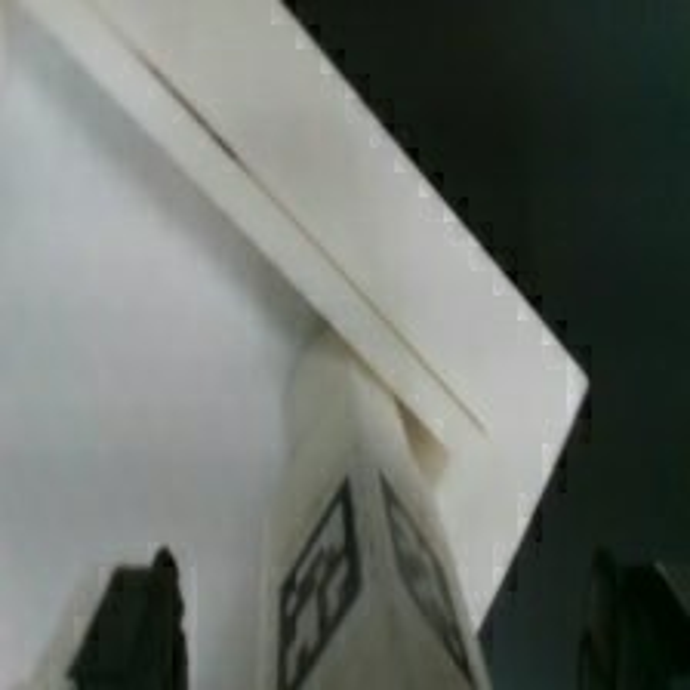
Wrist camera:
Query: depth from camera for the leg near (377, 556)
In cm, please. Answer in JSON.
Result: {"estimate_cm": 8.0}
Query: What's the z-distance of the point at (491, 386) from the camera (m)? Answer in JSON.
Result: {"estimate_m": 0.126}
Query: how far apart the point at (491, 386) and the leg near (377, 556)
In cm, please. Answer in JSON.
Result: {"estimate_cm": 5.7}
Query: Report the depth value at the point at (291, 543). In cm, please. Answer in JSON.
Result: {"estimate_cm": 10.4}
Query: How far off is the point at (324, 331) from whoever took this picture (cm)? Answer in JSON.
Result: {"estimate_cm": 14.2}
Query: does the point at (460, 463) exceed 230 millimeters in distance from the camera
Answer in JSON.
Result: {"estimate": false}
